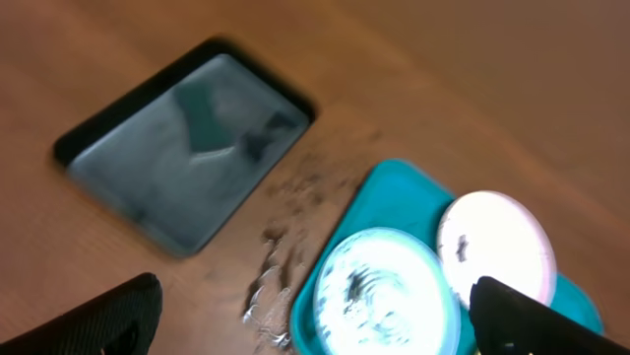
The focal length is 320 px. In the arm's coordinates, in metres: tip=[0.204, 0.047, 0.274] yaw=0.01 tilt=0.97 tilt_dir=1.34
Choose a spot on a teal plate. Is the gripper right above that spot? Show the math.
Teal plate: at (401, 201)
Where the gripper would land: (222, 327)
Offset right in the image ≈ 0.228 m
Offset up in the image ≈ 0.172 m
Image right, in the arm's axes = (cos(yaw), sin(yaw)) = (cos(0.01), sin(0.01)) = (1.000, 0.010)
Image up, in the arm's axes = (-sin(yaw), cos(yaw)) = (-0.010, 1.000)
Move = offset right * image right + offset up * image up = 0.228 * (1.000, 0.010) + 0.172 * (-0.010, 1.000) = (0.226, 0.174) m
Goal = tip + move = (0.204, 0.047) + (0.226, 0.174) = (0.430, 0.221) m
Length of the move = sqrt(0.226^2 + 0.174^2) = 0.285 m
Lined up (within 0.02 m)? 0.285 >= 0.02, so no
